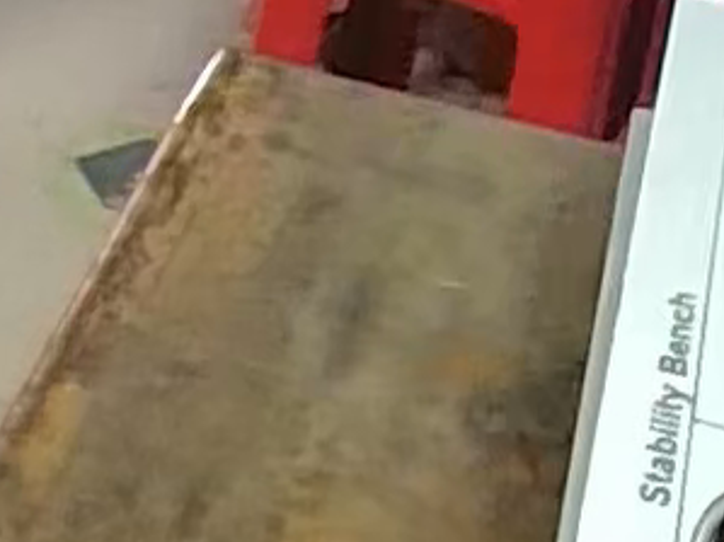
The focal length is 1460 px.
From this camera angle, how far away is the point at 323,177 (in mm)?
566

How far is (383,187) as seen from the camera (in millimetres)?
564

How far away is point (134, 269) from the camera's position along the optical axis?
1.690ft

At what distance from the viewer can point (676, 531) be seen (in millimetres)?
371

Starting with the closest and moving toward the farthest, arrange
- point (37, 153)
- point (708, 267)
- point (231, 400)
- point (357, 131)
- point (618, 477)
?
1. point (618, 477)
2. point (708, 267)
3. point (231, 400)
4. point (357, 131)
5. point (37, 153)

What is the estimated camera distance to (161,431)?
0.471m

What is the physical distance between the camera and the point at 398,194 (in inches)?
22.08

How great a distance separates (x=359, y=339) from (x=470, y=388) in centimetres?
4.2

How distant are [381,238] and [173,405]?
0.361 ft

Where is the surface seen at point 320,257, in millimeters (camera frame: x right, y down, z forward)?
(-15, -5, 532)

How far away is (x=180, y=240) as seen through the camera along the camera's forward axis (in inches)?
20.90

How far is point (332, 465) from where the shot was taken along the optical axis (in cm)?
46.7

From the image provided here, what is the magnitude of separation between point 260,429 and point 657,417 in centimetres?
13.7

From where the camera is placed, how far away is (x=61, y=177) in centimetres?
161.7

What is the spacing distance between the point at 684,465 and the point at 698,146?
12.9cm

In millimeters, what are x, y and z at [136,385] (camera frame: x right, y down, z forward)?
(-75, 38, 482)

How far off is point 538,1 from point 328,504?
2.721 ft

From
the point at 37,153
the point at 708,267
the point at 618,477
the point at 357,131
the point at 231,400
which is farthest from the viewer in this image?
the point at 37,153

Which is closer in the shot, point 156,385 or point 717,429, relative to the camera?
point 717,429

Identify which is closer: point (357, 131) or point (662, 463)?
point (662, 463)

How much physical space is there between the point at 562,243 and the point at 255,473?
16.0 cm

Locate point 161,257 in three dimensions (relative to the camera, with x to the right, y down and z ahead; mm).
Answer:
(-72, -5, 524)
